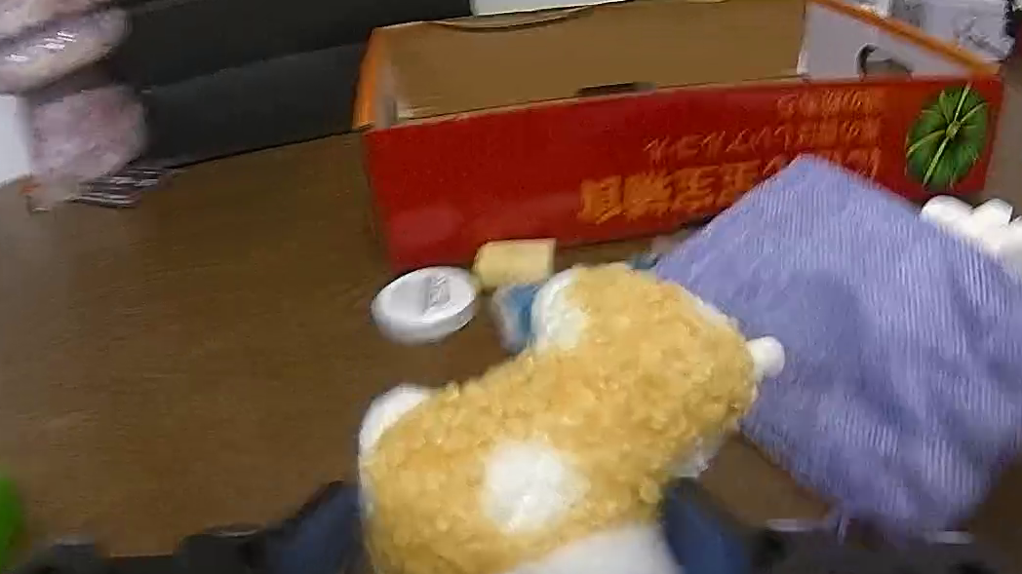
Q1. To get to the red cardboard box @ x=638, y=116, must the small white cap @ x=426, y=305 move right or left in the picture?
A1. Right.

Q2. Does the small white cap @ x=426, y=305 have a width below 8 cm? Write 1 for yes and 0 for no.
A2. 1

Q3. To get the red cardboard box @ x=638, y=116 onto the small white cap @ x=426, y=305, is the required image direction down or up?
A3. Down.

